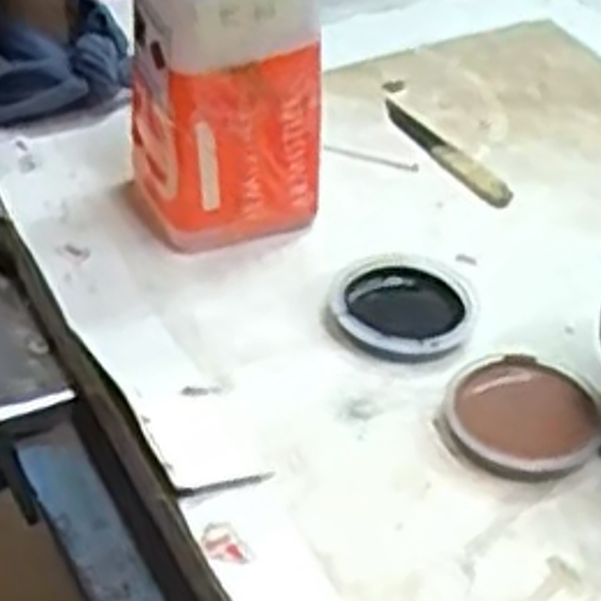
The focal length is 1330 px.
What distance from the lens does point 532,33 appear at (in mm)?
586

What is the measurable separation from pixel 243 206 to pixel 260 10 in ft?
0.242

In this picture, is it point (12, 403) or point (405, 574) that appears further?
point (12, 403)

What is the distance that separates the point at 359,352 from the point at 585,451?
74 mm

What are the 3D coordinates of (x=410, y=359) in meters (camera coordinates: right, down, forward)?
(0.034, 0.018, 0.414)

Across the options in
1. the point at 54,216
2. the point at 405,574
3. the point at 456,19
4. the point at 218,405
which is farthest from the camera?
the point at 456,19

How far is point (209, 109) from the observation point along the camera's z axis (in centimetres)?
41.9

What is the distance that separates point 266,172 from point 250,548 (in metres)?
0.137

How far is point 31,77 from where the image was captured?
0.497m

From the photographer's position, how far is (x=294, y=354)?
413 millimetres

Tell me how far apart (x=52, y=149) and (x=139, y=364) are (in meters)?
0.129

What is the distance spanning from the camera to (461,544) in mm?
362

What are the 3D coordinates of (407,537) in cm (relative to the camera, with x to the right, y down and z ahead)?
(2.8, 6.3, 36.2)

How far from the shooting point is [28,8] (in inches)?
20.27

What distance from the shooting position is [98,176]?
1.588 ft

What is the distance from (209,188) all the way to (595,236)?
14.1cm

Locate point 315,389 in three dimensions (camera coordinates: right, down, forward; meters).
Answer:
(0.004, 0.026, 0.401)

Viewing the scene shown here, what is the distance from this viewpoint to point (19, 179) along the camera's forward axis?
48.4 centimetres

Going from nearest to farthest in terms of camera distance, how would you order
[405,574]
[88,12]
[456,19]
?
[405,574]
[88,12]
[456,19]

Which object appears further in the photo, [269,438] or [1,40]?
[1,40]

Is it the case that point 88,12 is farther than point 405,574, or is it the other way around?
point 88,12

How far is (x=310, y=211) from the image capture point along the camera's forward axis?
0.463m
